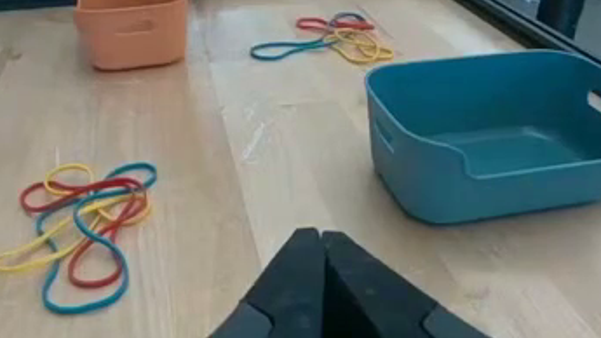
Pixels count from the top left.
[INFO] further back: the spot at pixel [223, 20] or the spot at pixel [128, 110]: spot at pixel [223, 20]
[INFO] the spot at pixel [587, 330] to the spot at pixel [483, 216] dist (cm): 7.7
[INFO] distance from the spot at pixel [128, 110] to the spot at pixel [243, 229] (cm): 17.5
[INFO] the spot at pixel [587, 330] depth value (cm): 26.7
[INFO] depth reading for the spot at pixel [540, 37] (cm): 53.7
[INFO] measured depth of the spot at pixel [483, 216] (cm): 31.9
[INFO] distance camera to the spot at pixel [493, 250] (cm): 31.1
